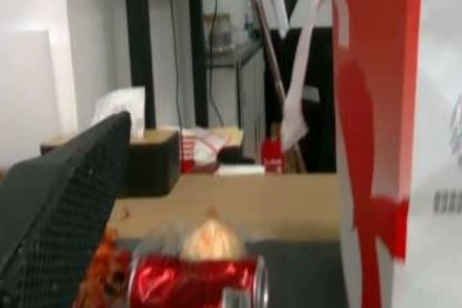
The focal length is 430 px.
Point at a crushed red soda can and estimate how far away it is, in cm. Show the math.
Location: (177, 294)
Edges: (128, 290), (268, 294)
Apparent size = √((268 - 128)² + (294 - 290)²) = 140 px
Physical size ≈ 14.5 cm
Depth = focal length × physical size / apparent size = 430 × 14.5 / 140 = 44.5 cm
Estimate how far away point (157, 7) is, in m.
1.25
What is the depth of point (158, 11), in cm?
126.4
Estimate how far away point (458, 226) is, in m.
0.26
